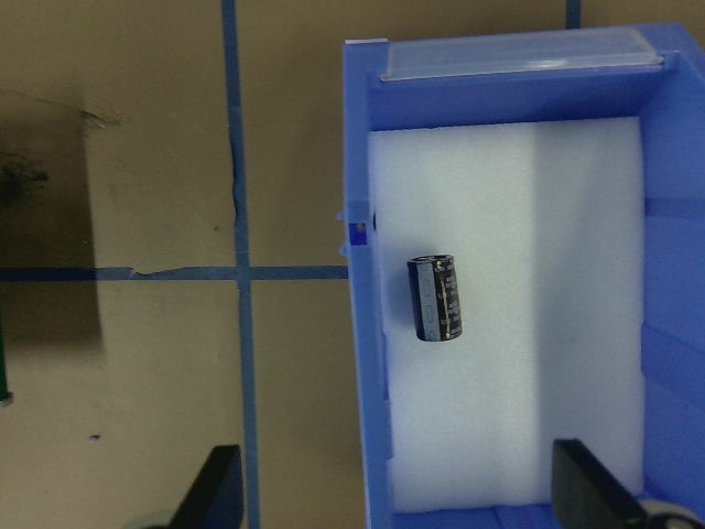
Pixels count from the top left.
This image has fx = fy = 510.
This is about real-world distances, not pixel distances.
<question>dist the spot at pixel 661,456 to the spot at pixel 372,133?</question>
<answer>Roughly 29.6 cm.</answer>
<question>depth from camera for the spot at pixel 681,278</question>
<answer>It's roughly 31.6 cm from the lens.</answer>
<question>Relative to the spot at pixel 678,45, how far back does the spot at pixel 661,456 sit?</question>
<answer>5.0 cm, approximately.</answer>
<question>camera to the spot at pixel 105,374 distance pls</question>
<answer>Maybe 38.8 cm.</answer>
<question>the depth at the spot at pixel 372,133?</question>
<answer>The depth is 34.9 cm.</answer>
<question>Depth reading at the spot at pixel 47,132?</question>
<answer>That's 36.6 cm.</answer>
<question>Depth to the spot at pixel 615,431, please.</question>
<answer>Approximately 36.6 cm.</answer>
